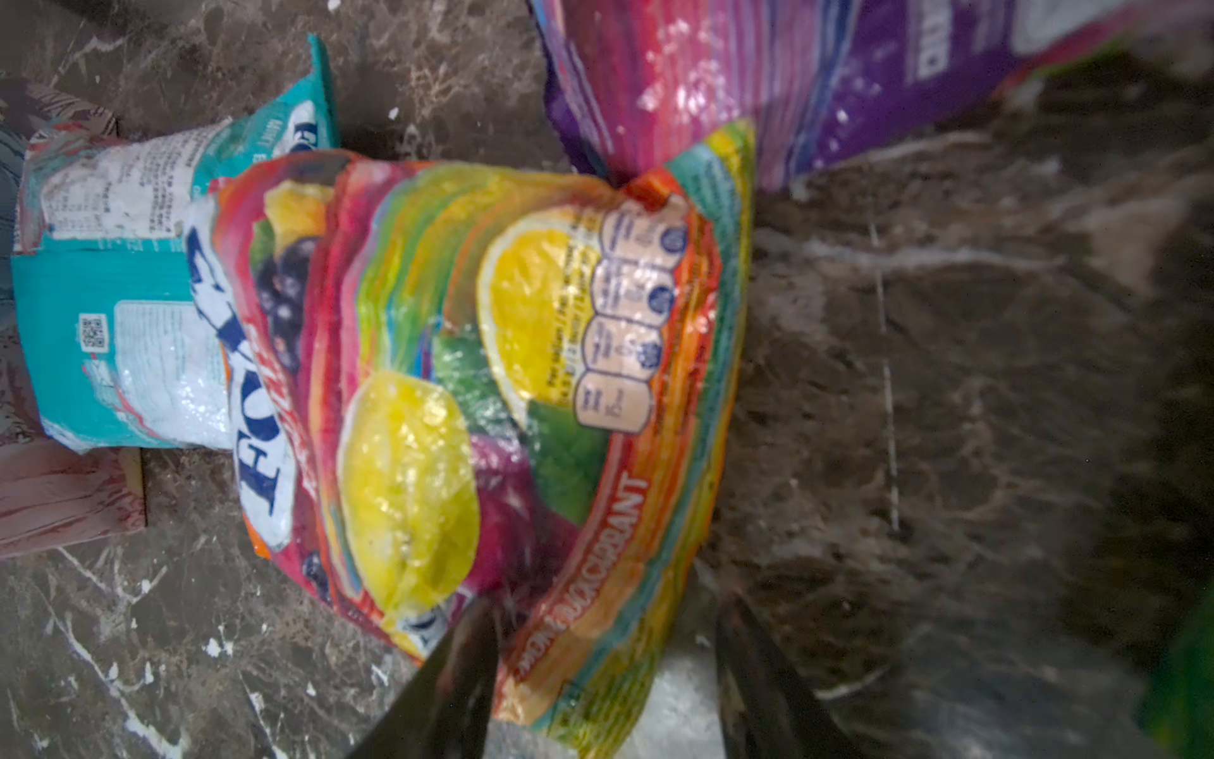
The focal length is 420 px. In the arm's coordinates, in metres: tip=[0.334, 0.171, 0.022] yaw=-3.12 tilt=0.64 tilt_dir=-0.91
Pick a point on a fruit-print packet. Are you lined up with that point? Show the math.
Fruit-print packet: pixel (478, 330)
Going straight down, the gripper lands at: (607, 619)
Error right in the image ≈ -0.010 m
Error up in the image ≈ 0.057 m
Image right, in the arm's axes = (cos(yaw), sin(yaw)) = (cos(-3.12), sin(-3.12)) = (-1.000, -0.022)
Image up, in the arm's axes = (-sin(yaw), cos(yaw)) = (0.022, -1.000)
Move = error right · image right + error up · image up = -0.010 · (-1.000, -0.022) + 0.057 · (0.022, -1.000) = (0.011, -0.057) m
Target = tip + move = (0.334, 0.171) + (0.011, -0.057) = (0.345, 0.114) m
Length of the move = √(0.011² + (-0.057)²) = 0.058 m
Lined up (within 0.02 m)? 0.058 ≥ 0.02, so no
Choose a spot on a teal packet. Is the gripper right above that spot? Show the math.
Teal packet: pixel (124, 354)
Going straight down, the gripper lands at: (607, 619)
Error right in the image ≈ -0.165 m
Error up in the image ≈ 0.058 m
Image right, in the arm's axes = (cos(yaw), sin(yaw)) = (cos(-3.12), sin(-3.12)) = (-1.000, -0.022)
Image up, in the arm's axes = (-sin(yaw), cos(yaw)) = (0.022, -1.000)
Move = error right · image right + error up · image up = -0.165 · (-1.000, -0.022) + 0.058 · (0.022, -1.000) = (0.166, -0.054) m
Target = tip + move = (0.334, 0.171) + (0.166, -0.054) = (0.500, 0.117) m
Length of the move = √(0.166² + (-0.054)²) = 0.175 m
Lined up (within 0.02 m)? 0.175 ≥ 0.02, so no
